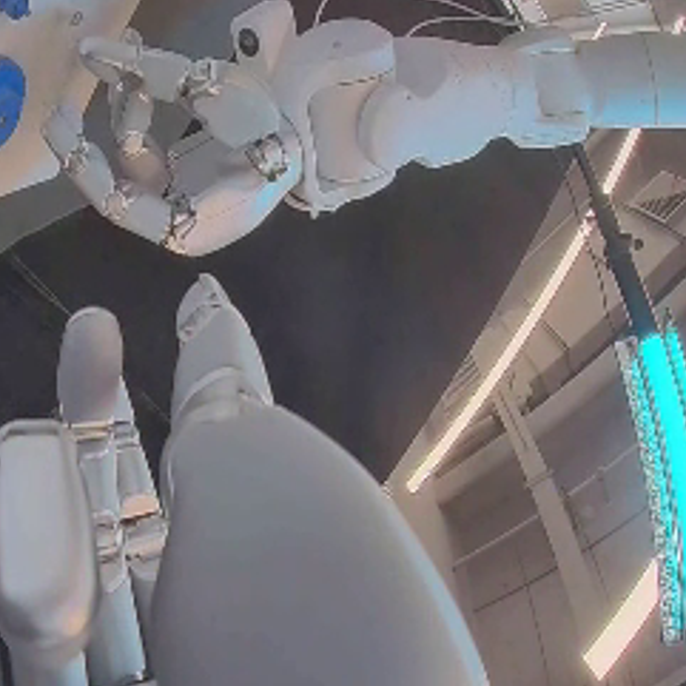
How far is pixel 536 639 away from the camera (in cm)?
191.8

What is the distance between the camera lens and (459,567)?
2.59 metres

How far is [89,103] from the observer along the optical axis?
30.8 cm

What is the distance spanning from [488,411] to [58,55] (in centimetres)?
317.0

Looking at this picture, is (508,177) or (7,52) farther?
(508,177)

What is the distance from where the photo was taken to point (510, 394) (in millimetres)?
2924

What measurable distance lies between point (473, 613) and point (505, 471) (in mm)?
858

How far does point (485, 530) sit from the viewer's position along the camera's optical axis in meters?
2.65

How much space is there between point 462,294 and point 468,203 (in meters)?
0.23

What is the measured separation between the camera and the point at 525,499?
8.504ft

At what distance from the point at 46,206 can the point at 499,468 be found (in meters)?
3.01

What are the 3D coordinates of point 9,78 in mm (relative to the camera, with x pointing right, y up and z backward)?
(-190, 152, -167)

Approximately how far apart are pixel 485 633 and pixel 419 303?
6.330ft

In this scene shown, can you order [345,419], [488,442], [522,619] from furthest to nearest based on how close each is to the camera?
1. [488,442]
2. [522,619]
3. [345,419]

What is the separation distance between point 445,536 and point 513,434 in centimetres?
77.5

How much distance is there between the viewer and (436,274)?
1.22 metres

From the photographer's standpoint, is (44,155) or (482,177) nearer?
(44,155)

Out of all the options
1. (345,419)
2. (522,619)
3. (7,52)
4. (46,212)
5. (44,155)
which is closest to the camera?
(7,52)

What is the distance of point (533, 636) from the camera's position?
76.38 inches

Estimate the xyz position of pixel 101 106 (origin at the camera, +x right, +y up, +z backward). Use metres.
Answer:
(-0.234, 0.216, -0.335)

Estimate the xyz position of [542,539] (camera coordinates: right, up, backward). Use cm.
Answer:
(138.2, -93.7, -233.9)

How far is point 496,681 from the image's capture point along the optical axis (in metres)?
1.86
